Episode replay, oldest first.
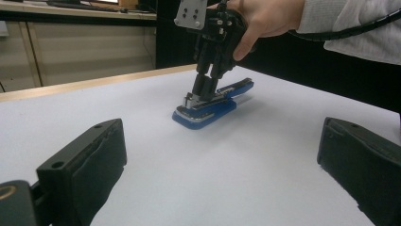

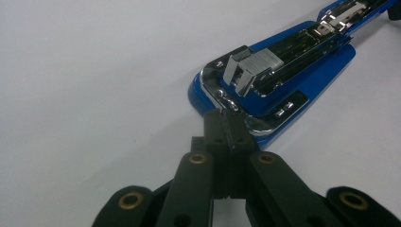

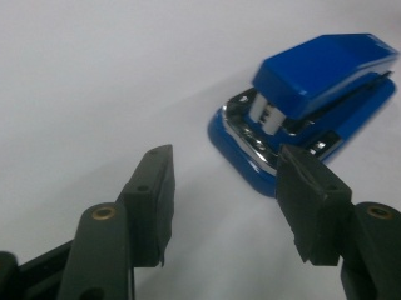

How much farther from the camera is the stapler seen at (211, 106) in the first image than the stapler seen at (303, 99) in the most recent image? 256mm
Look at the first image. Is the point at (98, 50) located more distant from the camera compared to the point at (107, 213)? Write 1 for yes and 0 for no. 1
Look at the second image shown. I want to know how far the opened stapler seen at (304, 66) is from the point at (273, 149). 50mm
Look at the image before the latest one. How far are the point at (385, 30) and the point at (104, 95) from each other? 262mm
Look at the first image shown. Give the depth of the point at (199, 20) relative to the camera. 267mm
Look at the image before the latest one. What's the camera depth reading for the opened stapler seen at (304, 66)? 117mm
